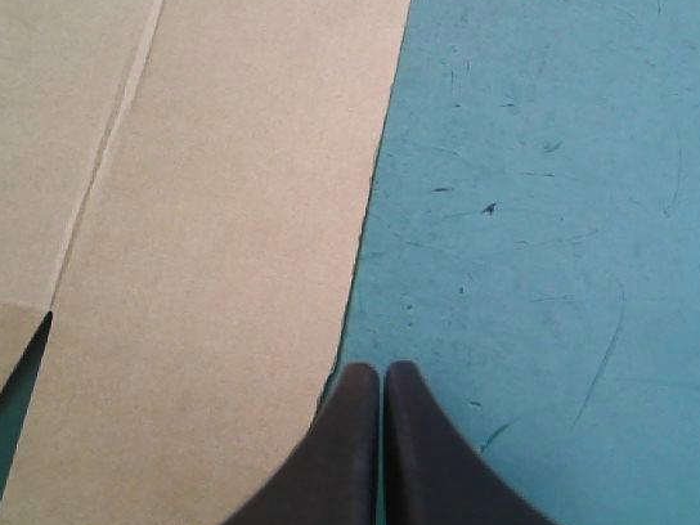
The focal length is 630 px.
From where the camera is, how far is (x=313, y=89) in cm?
24.3

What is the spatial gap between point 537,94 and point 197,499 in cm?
18.7

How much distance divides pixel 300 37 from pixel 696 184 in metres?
0.158

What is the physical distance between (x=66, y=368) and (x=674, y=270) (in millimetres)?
213

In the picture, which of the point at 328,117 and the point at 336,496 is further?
the point at 328,117

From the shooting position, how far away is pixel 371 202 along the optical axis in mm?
234

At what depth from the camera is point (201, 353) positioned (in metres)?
0.223

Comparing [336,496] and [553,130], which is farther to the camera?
[553,130]

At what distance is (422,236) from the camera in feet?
0.753

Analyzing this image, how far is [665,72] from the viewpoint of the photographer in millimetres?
237

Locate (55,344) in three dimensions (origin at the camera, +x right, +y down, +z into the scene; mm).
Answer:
(-102, 28, 226)

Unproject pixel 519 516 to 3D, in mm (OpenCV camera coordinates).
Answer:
(19, 28, 72)

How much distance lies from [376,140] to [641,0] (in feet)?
0.388

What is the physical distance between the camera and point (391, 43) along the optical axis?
245 millimetres

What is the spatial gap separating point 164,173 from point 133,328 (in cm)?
5.8

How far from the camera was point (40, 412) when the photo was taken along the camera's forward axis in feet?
0.726

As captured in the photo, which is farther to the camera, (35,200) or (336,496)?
(35,200)

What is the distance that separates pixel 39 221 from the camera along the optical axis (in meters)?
0.235

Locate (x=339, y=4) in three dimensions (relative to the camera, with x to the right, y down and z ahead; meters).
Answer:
(-0.004, -0.102, 0.250)

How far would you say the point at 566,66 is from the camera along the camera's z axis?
24.0cm
